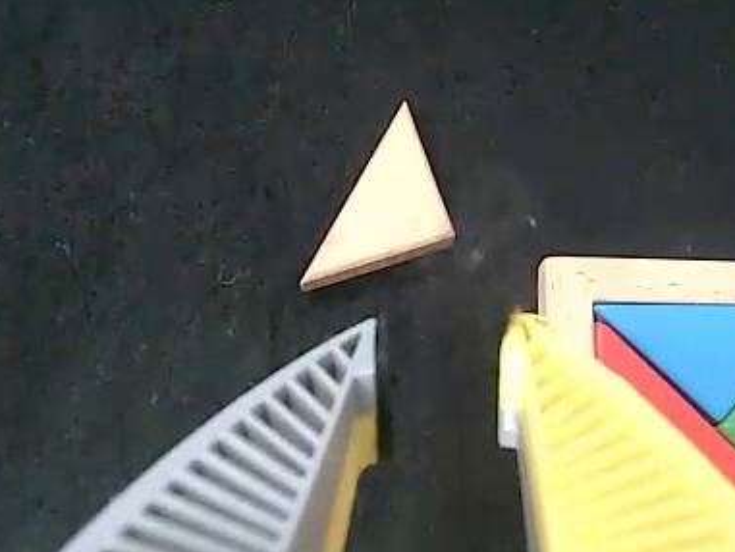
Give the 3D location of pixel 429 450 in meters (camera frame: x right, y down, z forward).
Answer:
(0.013, 0.035, 0.182)

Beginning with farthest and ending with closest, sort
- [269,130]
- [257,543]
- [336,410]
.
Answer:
[269,130]
[336,410]
[257,543]

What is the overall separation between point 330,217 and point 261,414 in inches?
3.59

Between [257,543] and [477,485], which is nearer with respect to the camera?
[257,543]

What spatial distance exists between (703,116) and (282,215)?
10.1 centimetres

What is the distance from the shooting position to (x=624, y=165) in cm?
19.8

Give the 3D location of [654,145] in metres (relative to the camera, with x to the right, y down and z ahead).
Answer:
(0.067, -0.030, 0.199)

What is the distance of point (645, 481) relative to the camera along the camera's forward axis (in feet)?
0.312

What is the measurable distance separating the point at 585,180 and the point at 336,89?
0.062 metres

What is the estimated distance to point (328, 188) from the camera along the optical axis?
0.197 meters

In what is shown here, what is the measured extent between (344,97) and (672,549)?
140 mm

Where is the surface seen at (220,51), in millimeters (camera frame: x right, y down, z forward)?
(-35, -53, 206)

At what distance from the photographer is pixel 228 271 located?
0.630ft

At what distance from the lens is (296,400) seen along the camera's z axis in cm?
11.2

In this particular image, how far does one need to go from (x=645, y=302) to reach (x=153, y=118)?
0.383 feet

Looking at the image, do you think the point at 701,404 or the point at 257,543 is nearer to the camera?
the point at 257,543

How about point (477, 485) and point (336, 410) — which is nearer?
point (336, 410)

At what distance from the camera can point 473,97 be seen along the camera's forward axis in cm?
20.3

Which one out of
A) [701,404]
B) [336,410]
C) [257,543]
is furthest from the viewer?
[701,404]

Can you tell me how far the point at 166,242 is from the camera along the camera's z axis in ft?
0.635

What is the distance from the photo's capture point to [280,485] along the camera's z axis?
0.098 m

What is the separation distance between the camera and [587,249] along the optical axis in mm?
192
